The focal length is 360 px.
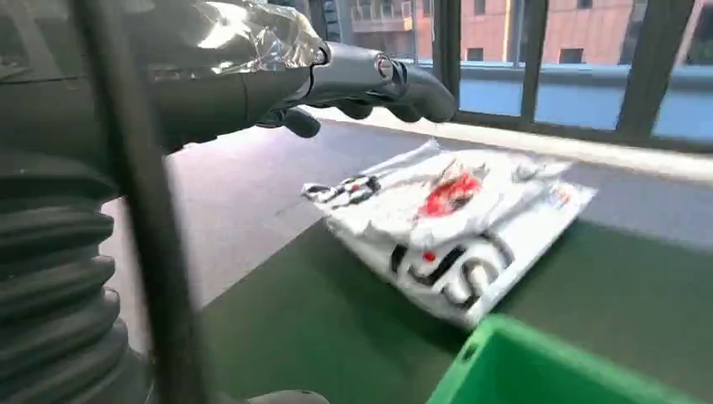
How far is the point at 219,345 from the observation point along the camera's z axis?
1.643 ft
